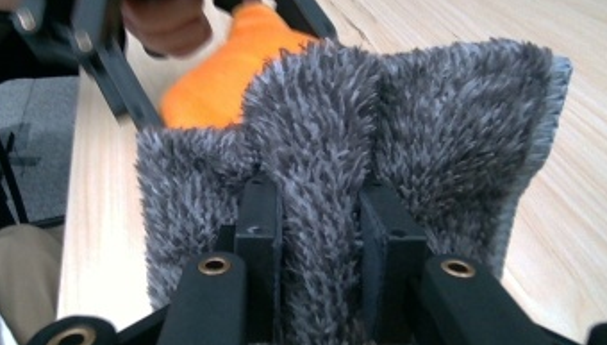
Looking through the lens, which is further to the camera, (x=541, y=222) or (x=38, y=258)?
(x=38, y=258)

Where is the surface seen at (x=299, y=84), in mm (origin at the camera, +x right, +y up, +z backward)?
(-1, 18, -82)

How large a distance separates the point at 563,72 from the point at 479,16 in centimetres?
35.7

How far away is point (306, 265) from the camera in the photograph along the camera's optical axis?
84mm

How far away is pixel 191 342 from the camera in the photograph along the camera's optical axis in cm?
5.0

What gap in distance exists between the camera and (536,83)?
0.093 m

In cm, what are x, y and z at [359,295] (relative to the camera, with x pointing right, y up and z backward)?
(1.2, -2.7, -8.7)

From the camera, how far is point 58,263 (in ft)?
0.956

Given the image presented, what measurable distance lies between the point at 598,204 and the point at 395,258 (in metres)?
0.228

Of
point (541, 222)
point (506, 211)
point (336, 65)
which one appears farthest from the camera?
point (541, 222)

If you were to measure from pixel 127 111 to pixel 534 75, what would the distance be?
0.129m

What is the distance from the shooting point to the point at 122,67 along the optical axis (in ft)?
0.458

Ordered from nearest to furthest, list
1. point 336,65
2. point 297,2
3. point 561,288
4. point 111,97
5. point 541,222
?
1. point 336,65
2. point 111,97
3. point 297,2
4. point 561,288
5. point 541,222

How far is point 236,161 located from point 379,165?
0.035m

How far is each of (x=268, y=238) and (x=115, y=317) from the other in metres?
0.158

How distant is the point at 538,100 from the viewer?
95mm

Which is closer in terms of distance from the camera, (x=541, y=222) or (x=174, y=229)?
(x=174, y=229)

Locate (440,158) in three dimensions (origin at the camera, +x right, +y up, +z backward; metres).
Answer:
(0.032, 0.003, -0.095)

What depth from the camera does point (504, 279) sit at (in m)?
0.205

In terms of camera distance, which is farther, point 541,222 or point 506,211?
point 541,222

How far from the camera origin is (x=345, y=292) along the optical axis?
3.34 inches

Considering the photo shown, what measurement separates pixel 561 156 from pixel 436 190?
0.217 m

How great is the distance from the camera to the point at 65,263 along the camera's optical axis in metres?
0.207
